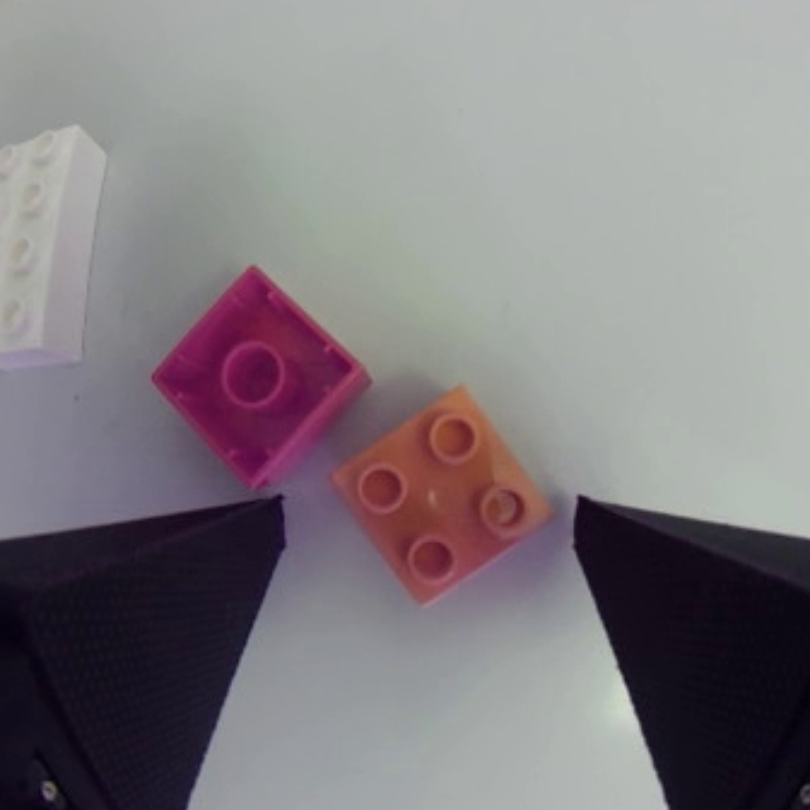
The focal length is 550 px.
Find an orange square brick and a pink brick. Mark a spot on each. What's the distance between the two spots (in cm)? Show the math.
Orange square brick: pixel (439, 488), depth ≈ 10.0 cm
Pink brick: pixel (259, 377), depth ≈ 10.6 cm
Difference in the image plane ≈ 4.1 cm
Depth difference = 10.6 - 10.0 = 0.6 cm
Distance = √(difference in the image plane² + depth difference²) = √(4.1² + 0.6²) = 4.1 cm
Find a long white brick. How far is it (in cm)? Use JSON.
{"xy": [32, 249], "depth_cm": 10.5}
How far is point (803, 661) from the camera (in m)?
0.046
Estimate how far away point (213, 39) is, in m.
0.139
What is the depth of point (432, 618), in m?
0.113
